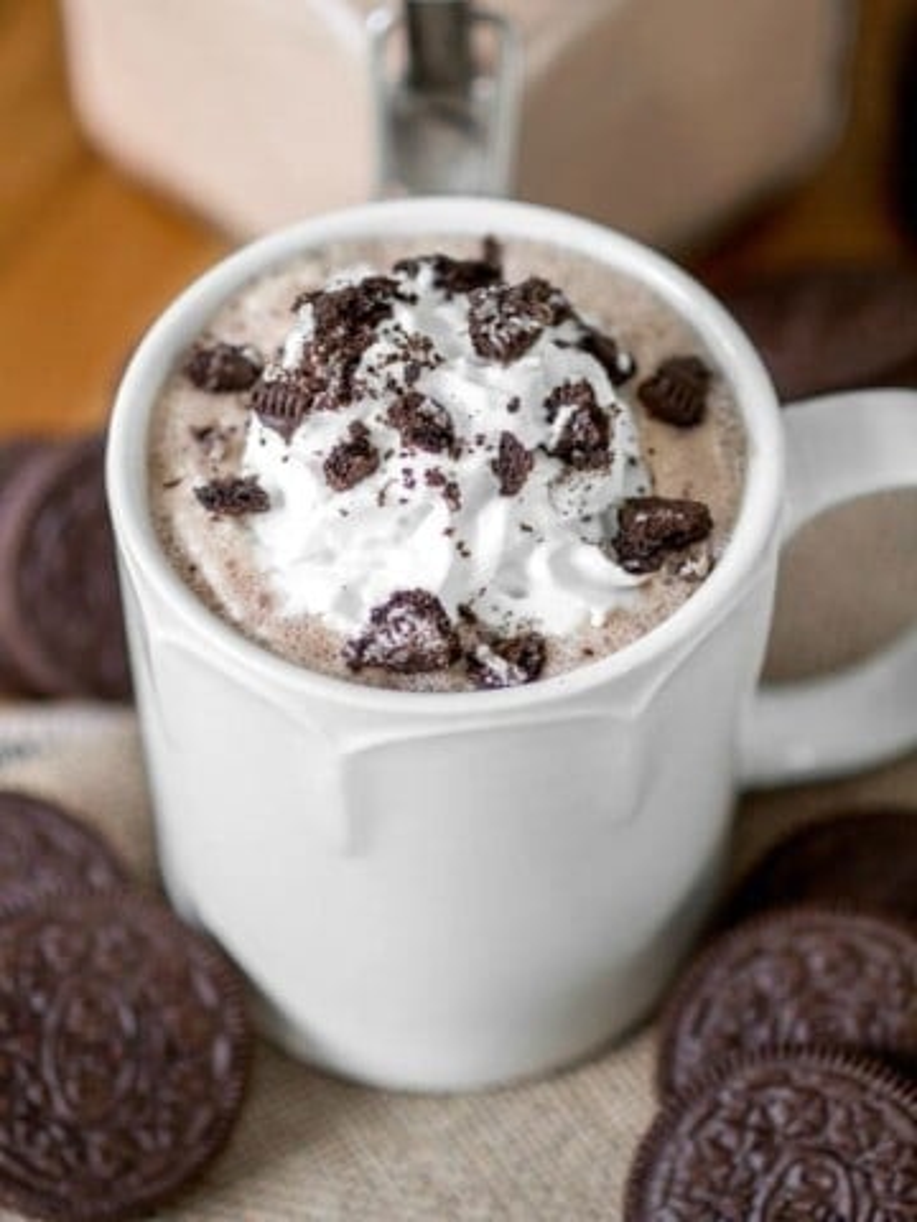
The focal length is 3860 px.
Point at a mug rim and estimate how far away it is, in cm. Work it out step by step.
Location: (444, 222)
Opposite edges: (113, 436), (780, 441)
Span in pixels = √((780 - 113)² + (441 - 436)²) = 667 px
Actual span ≈ 9.0 cm
Depth = focal length · actual span / span in pixels = 3860 · 9.0 / 667 = 52.1 cm
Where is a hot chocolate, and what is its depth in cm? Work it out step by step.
Location: (447, 464)
Opposite edges: (151, 464), (742, 459)
Span in pixels = √((742 - 151)² + (464 - 459)²) = 591 px
Actual span ≈ 7.7 cm
Depth = focal length · actual span / span in pixels = 3860 · 7.7 / 591 = 50.3 cm
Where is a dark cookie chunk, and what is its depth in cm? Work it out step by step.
Location: (342, 337)
Opposite edges: (312, 406), (370, 276)
Span in pixels = √((370 - 312)² + (406 - 276)²) = 142 px
Actual span ≈ 1.9 cm
Depth = focal length · actual span / span in pixels = 3860 · 1.9 / 142 = 51.6 cm
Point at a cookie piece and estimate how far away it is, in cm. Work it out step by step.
Location: (406, 635)
Opposite edges: (345, 650), (452, 627)
Span in pixels = √((452 - 345)² + (650 - 627)²) = 109 px
Actual span ≈ 1.4 cm
Depth = focal length · actual span / span in pixels = 3860 · 1.4 / 109 = 49.6 cm
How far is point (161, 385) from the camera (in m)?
0.524
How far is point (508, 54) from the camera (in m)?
0.624
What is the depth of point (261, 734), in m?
0.501
